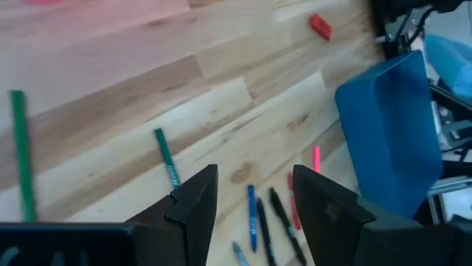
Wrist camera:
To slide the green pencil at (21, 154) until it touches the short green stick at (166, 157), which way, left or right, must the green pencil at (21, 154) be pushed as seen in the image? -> Right
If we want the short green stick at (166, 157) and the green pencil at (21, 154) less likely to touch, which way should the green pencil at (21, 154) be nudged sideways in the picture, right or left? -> Left
